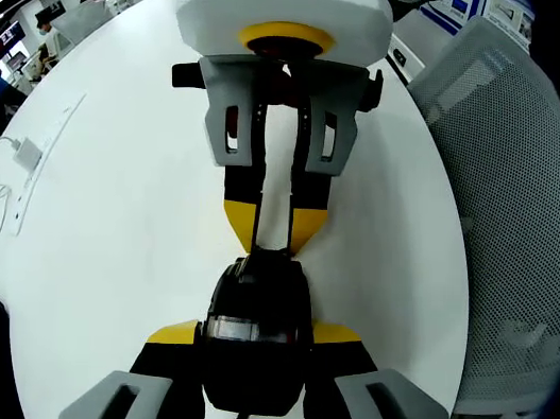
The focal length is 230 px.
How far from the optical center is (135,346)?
5.28 inches

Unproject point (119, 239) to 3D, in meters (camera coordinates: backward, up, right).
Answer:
(-0.172, -0.028, -0.150)

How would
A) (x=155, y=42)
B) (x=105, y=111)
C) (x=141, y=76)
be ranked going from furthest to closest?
(x=155, y=42) → (x=141, y=76) → (x=105, y=111)

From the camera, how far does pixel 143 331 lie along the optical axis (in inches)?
5.54

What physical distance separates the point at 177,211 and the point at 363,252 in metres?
0.162

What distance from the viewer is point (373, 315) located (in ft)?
0.500

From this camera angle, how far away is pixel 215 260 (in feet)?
0.553

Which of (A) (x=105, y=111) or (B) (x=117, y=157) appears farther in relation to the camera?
(A) (x=105, y=111)

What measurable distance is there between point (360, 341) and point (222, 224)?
0.138 meters

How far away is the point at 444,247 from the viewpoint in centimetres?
17.4

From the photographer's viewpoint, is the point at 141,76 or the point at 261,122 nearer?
the point at 261,122

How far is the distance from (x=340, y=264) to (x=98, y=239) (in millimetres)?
229

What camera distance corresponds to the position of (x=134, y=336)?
5.42 inches

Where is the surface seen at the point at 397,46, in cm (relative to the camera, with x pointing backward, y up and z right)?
(-41.9, 43.2, 32.2)

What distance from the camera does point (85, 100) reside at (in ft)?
0.913

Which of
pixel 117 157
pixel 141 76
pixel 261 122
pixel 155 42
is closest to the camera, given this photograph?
pixel 261 122

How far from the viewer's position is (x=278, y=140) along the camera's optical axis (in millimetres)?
217

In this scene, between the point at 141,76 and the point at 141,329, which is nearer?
the point at 141,329

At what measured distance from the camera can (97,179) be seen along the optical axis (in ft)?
0.654

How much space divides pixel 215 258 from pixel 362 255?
0.388 feet

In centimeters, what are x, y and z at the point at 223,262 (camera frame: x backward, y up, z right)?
(-16.8, -4.1, -4.3)

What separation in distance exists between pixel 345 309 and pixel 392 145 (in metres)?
0.175

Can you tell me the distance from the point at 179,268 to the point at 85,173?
19.3 centimetres
